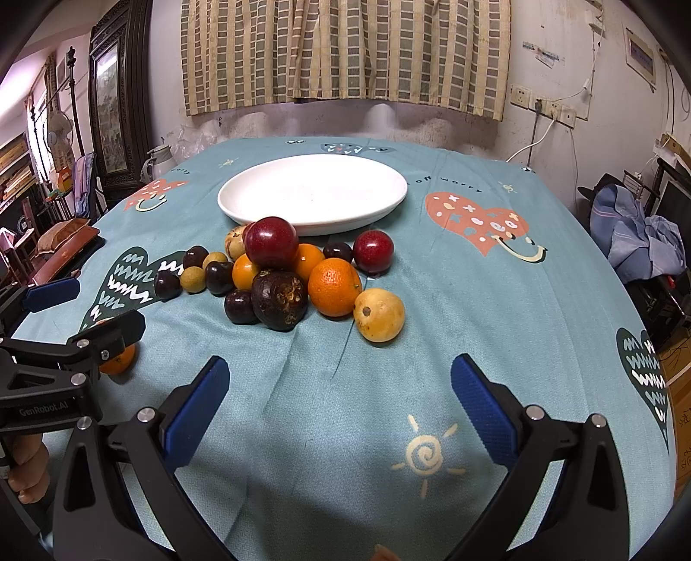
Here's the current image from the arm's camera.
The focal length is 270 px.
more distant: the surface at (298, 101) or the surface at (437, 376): The surface at (298, 101).
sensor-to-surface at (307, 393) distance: 16 centimeters.
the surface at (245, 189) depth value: 37 centimeters.
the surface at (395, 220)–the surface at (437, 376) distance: 20 centimeters.
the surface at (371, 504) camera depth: 10 centimeters.
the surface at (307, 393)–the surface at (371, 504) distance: 8 centimeters.
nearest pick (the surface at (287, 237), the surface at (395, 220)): The surface at (287, 237).
